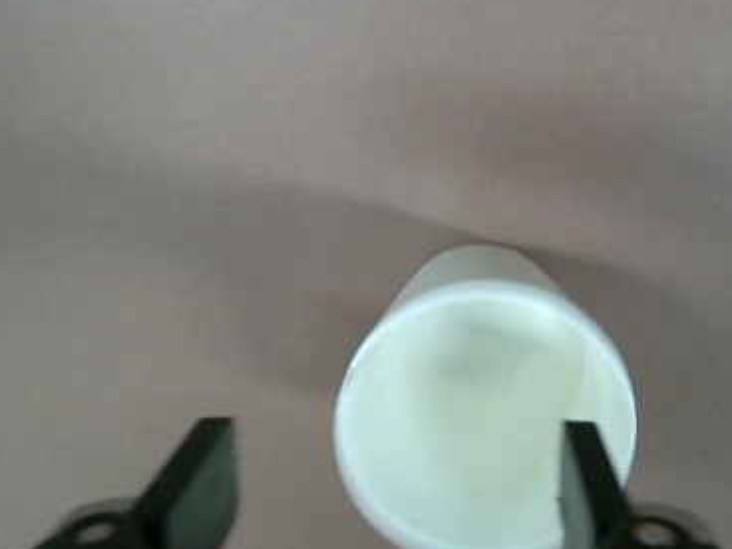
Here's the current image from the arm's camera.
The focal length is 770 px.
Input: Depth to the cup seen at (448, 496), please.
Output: 21.5 cm
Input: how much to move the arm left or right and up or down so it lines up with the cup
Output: right by 1.2 cm and down by 2.8 cm
